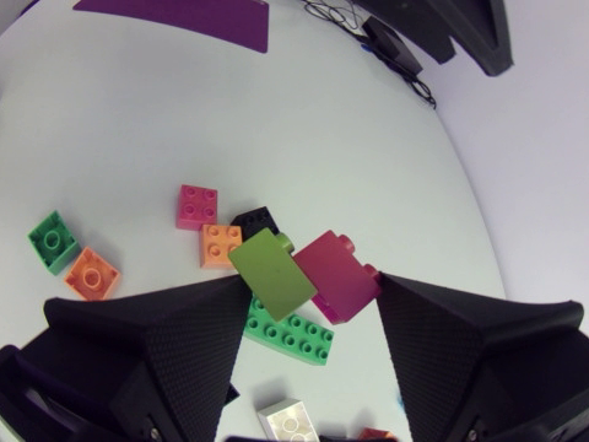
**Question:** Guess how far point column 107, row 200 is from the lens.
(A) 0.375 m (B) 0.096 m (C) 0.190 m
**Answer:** C

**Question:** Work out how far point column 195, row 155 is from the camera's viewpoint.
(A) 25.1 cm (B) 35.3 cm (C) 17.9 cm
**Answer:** A

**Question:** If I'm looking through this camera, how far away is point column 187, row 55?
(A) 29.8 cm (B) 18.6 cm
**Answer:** A

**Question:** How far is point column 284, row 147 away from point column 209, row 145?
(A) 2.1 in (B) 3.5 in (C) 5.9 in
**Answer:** B

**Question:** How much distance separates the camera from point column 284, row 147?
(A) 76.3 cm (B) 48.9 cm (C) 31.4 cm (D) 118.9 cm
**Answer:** C

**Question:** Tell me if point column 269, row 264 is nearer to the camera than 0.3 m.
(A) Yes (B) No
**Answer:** A

